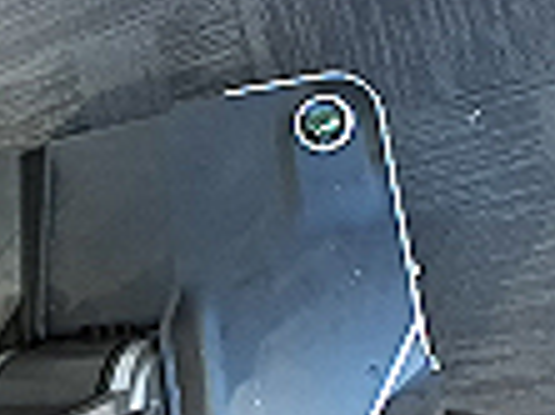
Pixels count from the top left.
The point at [387, 17] or the point at [27, 92], which one's closer?
point at [387, 17]

In the actual world, the point at [57, 362] is how far from the point at [67, 207]? Measure in inches. Number only.
7.2

Looking at this photo, what's the depth of the point at [152, 207]? Measure in inches. Number only.
17.7

Which of the point at [67, 207] or the point at [432, 232] is the shorter distance from the camera?
point at [67, 207]

Please give distance of the point at [327, 132] from the point at [387, 17]. Measure in inches. Number only.
16.2

